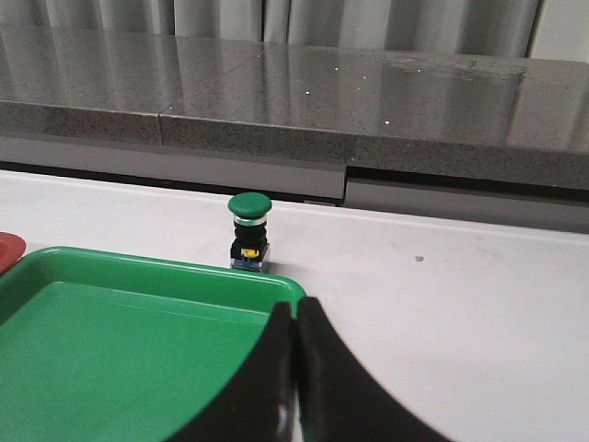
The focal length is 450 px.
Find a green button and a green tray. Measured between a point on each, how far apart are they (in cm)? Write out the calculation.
Green button: pixel (250, 204), depth ≈ 39.2 cm
Green tray: pixel (120, 344), depth ≈ 34.5 cm
Offset in the image plane ≈ 14.2 cm
Depth offset = 39.2 - 34.5 = 4.7 cm
Distance = √(offset in the image plane² + depth offset²) = √(14.2² + 4.7²) = 15.0 cm
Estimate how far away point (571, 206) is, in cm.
50.9
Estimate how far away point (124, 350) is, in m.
0.339
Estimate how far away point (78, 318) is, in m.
0.368
